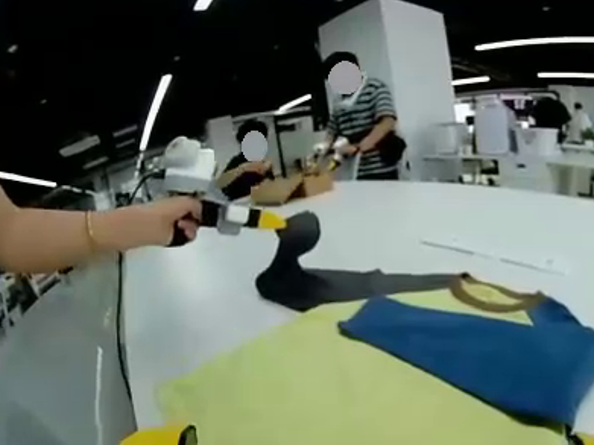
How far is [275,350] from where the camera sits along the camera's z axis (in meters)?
0.36

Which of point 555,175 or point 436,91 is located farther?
point 436,91

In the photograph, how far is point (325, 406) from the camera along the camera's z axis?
0.837 ft

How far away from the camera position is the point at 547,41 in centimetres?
315.1

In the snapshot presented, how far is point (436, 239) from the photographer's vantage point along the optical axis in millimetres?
604

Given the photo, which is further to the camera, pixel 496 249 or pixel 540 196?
pixel 540 196

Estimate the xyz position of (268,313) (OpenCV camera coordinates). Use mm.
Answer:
(-45, 132, 462)

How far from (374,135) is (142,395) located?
160.3 cm

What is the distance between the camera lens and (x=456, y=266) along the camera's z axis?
0.47m

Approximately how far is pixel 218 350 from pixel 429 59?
3.36 metres

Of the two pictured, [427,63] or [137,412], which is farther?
[427,63]

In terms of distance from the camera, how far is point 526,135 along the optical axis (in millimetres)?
1905

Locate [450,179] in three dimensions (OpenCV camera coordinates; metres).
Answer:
(1.485, -0.468, 2.922)

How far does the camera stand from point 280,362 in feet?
1.11

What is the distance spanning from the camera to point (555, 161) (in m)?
1.72

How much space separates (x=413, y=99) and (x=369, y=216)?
2.37 m

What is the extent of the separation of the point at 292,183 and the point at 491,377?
49.31 inches

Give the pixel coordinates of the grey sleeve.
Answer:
(292, 258)
